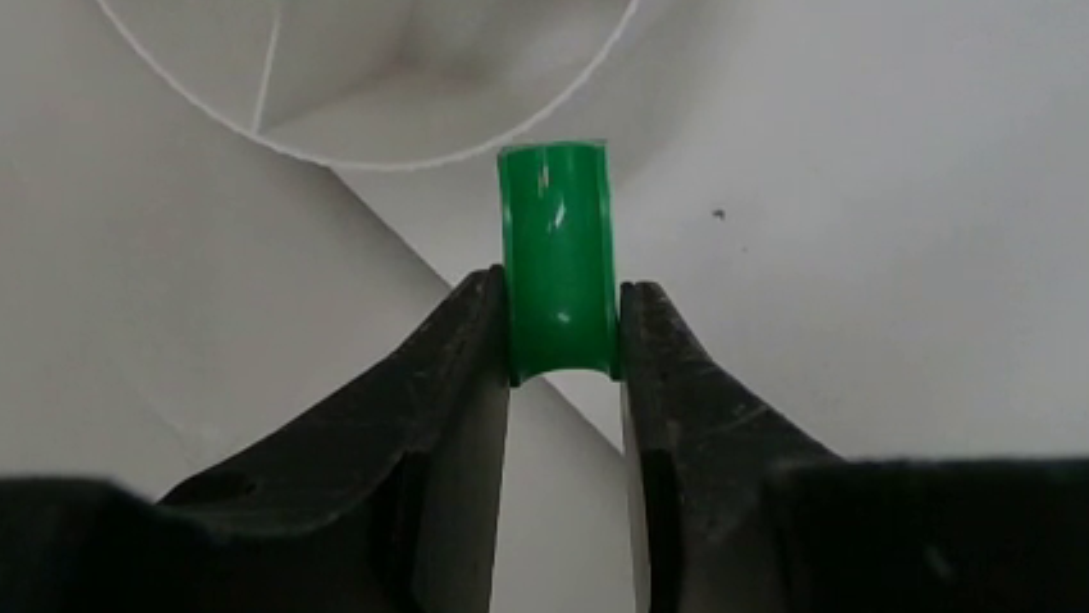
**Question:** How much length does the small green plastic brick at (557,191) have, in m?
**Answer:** Approximately 0.032m.

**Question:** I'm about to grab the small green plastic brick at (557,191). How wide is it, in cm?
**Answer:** Approximately 1.6cm.

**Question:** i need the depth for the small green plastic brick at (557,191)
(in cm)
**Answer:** Approximately 14.8cm.

